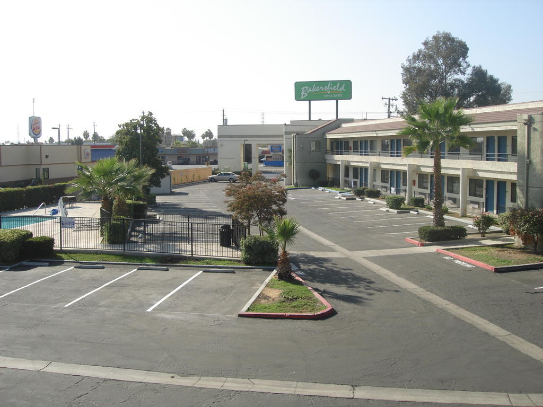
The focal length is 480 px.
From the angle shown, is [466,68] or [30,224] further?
[466,68]

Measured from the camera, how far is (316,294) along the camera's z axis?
14.7 m

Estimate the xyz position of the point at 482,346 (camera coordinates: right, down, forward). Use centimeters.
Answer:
(481, 326, 1097)

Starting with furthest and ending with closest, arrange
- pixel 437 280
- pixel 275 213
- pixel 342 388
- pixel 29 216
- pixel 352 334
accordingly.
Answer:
pixel 29 216 > pixel 275 213 > pixel 437 280 > pixel 352 334 > pixel 342 388

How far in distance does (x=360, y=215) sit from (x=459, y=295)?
18017 millimetres

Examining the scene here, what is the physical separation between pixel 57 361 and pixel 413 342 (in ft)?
26.1

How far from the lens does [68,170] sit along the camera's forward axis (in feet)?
183

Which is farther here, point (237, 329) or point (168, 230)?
point (168, 230)

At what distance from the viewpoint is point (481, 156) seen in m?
30.7

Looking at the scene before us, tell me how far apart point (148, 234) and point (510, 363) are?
52.6 feet

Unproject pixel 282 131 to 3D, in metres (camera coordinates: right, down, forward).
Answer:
(1.81, -11.41, 76.50)

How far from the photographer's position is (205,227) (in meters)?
23.3

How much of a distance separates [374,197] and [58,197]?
26.7m

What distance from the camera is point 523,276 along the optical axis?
672 inches

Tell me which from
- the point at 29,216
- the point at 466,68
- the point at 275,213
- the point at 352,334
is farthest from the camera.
the point at 466,68

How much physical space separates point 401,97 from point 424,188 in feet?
135

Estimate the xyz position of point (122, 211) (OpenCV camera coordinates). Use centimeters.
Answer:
(-745, 38, 2403)

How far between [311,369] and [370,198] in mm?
31870

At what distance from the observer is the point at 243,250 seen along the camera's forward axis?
19.2 m

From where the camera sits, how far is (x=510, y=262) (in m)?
18.7

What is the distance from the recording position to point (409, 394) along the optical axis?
875 cm

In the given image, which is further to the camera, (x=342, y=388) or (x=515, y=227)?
(x=515, y=227)

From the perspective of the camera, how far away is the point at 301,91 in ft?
219
